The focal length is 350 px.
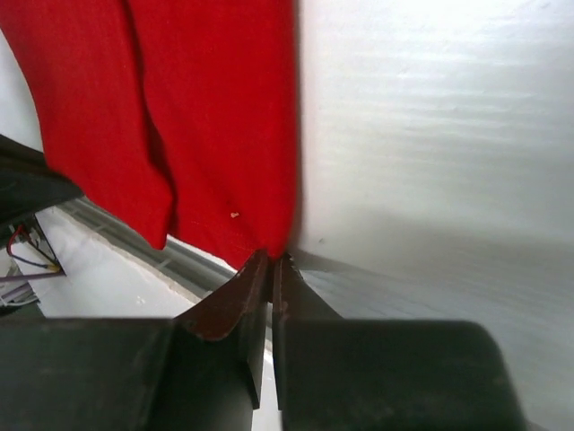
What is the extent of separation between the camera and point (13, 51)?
22.4 cm

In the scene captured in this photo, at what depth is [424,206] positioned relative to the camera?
101mm

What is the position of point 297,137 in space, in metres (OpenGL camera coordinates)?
(0.003, 0.028, -0.118)

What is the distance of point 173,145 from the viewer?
161mm

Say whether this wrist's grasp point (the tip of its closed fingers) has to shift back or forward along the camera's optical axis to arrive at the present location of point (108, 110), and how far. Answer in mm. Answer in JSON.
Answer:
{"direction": "forward", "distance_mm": 32}

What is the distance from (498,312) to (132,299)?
11.28 inches

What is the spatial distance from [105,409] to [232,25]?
0.365ft

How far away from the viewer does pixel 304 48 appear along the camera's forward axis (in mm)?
100

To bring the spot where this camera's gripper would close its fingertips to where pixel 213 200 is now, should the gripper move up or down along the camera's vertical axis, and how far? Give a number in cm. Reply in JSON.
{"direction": "up", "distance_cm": 2.6}

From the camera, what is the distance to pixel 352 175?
111 millimetres

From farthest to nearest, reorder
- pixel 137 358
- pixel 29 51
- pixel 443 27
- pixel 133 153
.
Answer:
pixel 29 51 > pixel 133 153 > pixel 443 27 > pixel 137 358

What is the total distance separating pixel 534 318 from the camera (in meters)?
0.096

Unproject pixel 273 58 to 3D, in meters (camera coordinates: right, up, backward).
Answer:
(-0.004, 0.049, -0.105)

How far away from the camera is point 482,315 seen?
0.106 meters

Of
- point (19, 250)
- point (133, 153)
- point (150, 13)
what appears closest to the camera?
point (150, 13)

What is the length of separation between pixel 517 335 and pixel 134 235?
0.255 meters

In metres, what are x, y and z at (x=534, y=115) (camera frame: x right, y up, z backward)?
(0.053, 0.023, -0.075)

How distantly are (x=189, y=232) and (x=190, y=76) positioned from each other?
0.269ft

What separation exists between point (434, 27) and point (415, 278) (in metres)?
0.073

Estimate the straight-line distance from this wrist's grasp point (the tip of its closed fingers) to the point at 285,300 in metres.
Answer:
0.059

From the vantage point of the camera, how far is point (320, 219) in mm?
129

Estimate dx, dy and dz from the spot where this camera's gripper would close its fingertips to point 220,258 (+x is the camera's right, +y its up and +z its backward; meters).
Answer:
(-0.027, -0.002, -0.026)

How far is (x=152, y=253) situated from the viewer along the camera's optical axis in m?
0.257

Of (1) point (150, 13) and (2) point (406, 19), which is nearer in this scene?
(2) point (406, 19)

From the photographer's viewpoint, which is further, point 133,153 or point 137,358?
point 133,153

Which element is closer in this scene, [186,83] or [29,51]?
[186,83]
